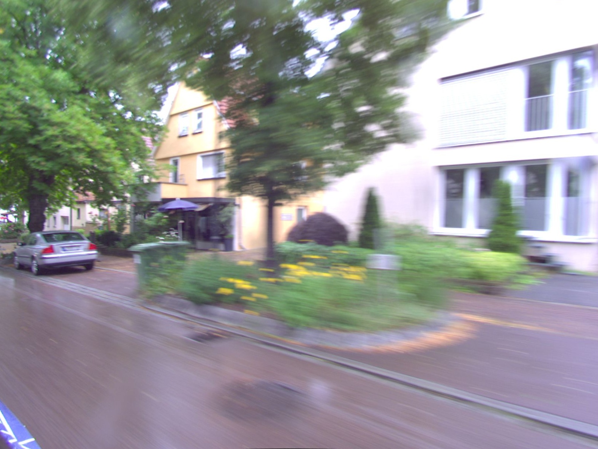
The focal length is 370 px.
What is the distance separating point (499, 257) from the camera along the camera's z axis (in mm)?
7844

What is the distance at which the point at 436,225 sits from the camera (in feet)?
40.3

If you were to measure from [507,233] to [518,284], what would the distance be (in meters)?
2.53

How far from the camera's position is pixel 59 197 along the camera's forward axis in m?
21.8

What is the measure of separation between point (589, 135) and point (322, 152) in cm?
798

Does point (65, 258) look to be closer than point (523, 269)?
No

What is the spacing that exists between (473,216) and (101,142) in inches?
511

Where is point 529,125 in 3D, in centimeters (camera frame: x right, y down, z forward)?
(637, -268, 1046)

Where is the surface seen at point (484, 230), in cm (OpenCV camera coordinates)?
(561, 17, 1138)

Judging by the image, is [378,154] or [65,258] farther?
[65,258]

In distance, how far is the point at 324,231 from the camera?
1086 centimetres

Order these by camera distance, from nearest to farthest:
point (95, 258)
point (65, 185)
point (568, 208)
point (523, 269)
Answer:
point (523, 269)
point (568, 208)
point (95, 258)
point (65, 185)

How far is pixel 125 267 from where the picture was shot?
13628 millimetres

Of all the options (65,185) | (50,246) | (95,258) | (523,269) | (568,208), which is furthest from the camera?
(65,185)

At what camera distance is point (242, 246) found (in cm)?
1853

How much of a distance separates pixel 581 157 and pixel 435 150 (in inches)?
148

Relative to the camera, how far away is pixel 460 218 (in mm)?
11817

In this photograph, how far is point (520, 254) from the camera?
965 cm

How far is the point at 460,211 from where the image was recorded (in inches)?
465

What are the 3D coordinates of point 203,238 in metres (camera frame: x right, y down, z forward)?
(-5.36, 0.76, 20.72)

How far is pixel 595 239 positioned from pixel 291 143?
856 centimetres

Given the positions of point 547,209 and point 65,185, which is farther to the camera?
point 65,185

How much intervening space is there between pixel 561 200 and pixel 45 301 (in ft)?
50.5
